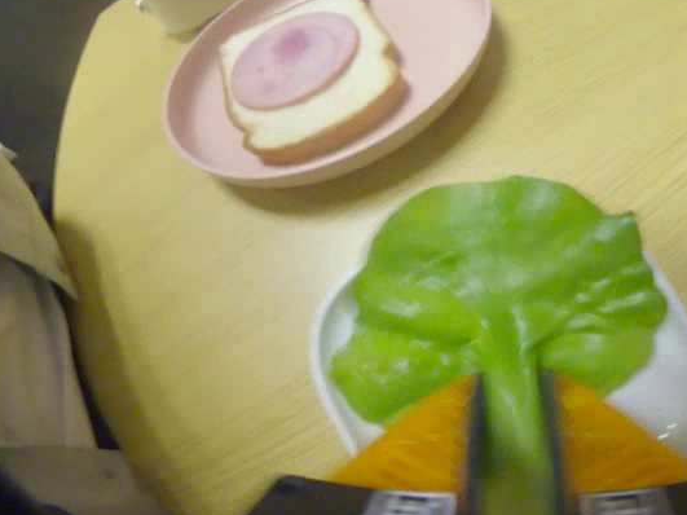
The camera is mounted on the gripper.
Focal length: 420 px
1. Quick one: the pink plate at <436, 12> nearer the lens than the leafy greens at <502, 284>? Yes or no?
No.
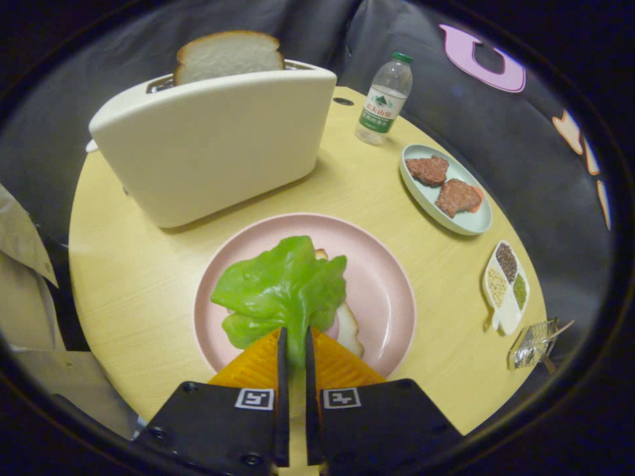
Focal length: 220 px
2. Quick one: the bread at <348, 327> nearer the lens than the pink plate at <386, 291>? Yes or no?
Yes.
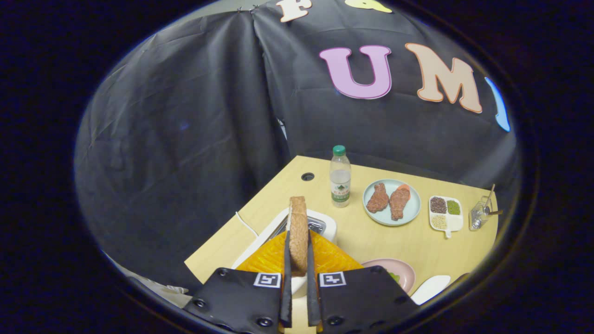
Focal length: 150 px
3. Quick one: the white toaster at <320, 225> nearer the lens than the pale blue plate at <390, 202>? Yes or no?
Yes.
